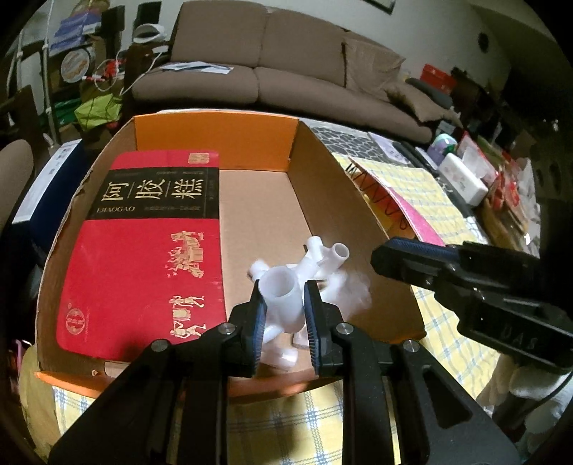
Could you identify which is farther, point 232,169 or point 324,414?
point 232,169

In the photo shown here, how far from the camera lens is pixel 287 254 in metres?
0.244

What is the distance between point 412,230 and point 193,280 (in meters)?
0.222

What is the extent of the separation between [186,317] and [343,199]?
176 millimetres

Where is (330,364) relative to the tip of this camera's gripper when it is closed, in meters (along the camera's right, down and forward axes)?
(0.016, 0.011, -0.066)

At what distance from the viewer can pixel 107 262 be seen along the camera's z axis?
109 millimetres

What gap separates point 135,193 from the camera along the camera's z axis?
0.150 metres

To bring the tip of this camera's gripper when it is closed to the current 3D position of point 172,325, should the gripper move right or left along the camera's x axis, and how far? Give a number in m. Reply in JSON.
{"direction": "left", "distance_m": 0.060}

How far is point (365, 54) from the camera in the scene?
3.835ft

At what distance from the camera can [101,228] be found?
12.1 centimetres

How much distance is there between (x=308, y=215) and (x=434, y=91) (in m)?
1.634

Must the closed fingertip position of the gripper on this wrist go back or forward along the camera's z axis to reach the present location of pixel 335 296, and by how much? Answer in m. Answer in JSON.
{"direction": "forward", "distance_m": 0.067}

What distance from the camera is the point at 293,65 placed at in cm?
119.2

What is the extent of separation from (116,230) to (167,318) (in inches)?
3.06

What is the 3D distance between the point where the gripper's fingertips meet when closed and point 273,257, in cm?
10.8

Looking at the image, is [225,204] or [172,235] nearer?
[172,235]

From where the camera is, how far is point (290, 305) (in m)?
0.098

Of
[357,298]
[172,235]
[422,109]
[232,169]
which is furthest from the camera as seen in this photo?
[422,109]

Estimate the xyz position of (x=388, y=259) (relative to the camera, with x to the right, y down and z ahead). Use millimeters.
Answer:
(58, 16, 115)

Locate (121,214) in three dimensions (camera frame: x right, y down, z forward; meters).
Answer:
(-0.123, -0.013, 0.134)

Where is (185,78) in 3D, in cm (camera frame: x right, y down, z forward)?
(-42.9, -65.9, 72.2)

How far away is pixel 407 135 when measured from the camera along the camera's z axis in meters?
1.183

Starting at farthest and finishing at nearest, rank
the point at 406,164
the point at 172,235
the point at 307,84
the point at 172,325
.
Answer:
the point at 307,84, the point at 406,164, the point at 172,235, the point at 172,325

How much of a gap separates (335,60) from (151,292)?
174.6 cm

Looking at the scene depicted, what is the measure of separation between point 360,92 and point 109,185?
64.92 inches

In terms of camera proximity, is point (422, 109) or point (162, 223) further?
point (422, 109)

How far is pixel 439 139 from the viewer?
625mm
